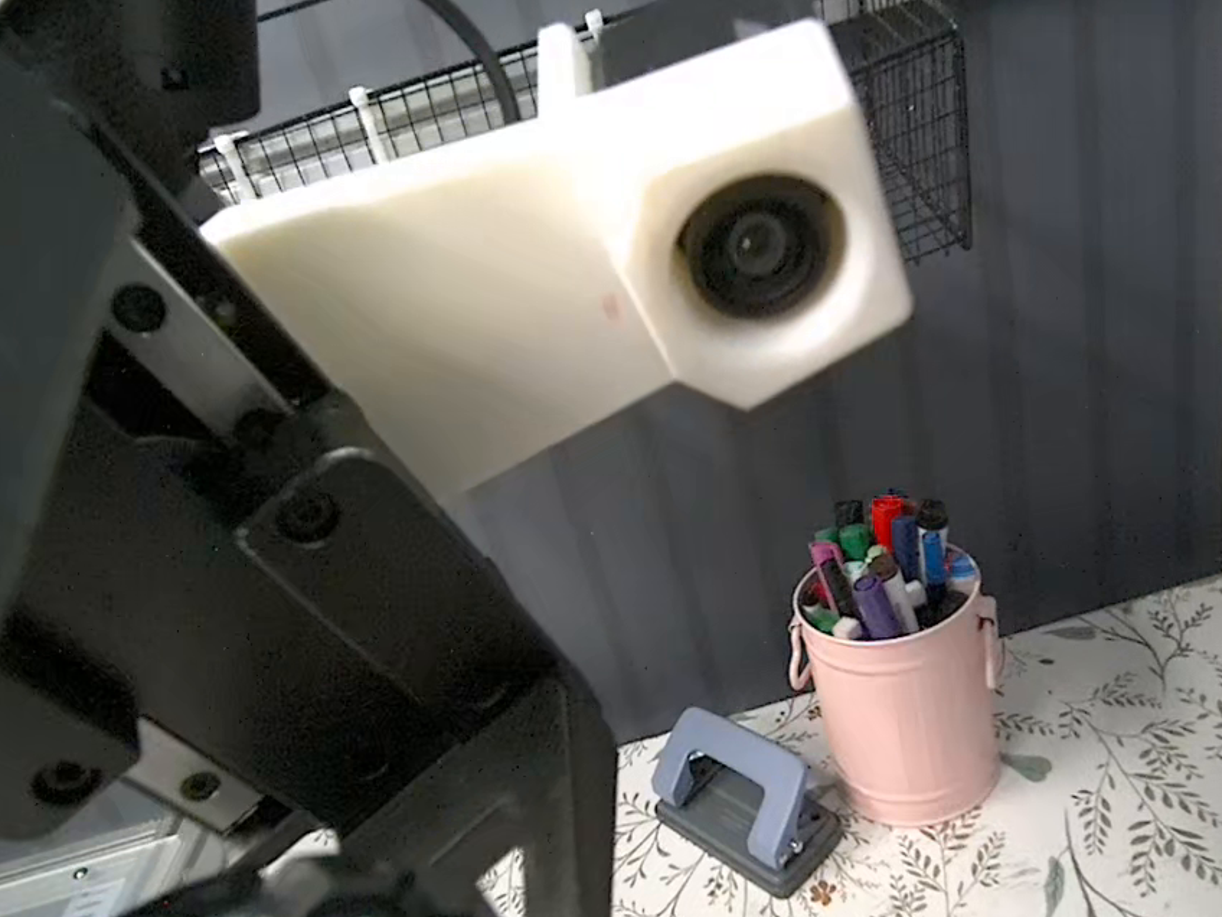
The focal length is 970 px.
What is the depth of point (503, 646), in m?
0.131
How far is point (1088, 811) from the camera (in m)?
0.493
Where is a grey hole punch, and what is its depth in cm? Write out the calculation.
Location: (737, 798)
Edges: (665, 747), (828, 853)
Apparent size = √((828 - 665)² + (853 - 747)²) = 194 px
Physical size ≈ 10.8 cm
Depth = focal length · physical size / apparent size = 970 · 10.8 / 194 = 54.0 cm
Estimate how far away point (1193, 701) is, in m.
0.534
